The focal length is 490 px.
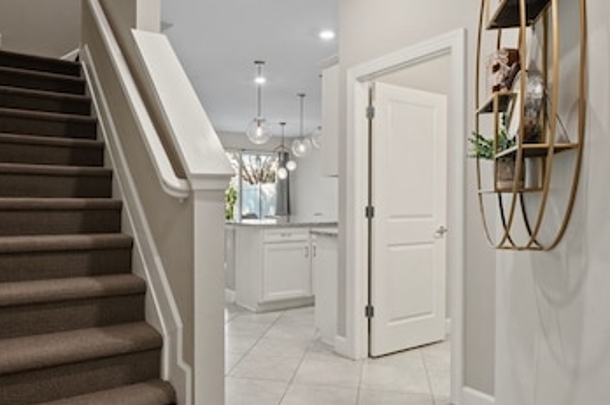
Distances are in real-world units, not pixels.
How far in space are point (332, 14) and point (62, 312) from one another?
3.33 metres

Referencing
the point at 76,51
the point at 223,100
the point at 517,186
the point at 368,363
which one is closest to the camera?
the point at 517,186

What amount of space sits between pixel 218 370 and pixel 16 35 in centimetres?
451

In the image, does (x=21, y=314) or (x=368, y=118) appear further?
(x=368, y=118)

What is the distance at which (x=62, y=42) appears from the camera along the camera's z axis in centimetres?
496

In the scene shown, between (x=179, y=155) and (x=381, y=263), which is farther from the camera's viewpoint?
(x=381, y=263)

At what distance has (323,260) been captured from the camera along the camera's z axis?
12.8ft

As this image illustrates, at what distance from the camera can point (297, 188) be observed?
11347mm

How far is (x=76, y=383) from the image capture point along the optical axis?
1.76m

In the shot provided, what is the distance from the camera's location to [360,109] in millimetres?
3468

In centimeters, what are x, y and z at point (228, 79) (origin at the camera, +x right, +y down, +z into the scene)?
(-104, -166, 659)

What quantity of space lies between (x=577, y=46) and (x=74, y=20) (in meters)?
5.01

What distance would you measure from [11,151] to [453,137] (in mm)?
2531

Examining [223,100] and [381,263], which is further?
[223,100]

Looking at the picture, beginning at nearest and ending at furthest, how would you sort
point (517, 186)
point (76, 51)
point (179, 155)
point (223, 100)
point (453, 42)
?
point (517, 186) < point (179, 155) < point (453, 42) < point (76, 51) < point (223, 100)

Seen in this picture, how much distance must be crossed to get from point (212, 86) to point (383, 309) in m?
4.55

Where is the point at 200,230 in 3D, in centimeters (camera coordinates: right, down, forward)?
(-38, 10, 176)

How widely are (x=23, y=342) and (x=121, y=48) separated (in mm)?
1733

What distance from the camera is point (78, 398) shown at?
5.67 ft

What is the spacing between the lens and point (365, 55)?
3397 mm

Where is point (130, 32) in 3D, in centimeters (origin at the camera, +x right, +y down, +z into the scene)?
(-90, -87, 248)

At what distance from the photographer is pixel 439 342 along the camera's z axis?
3.99 metres

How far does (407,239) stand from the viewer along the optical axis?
371 cm
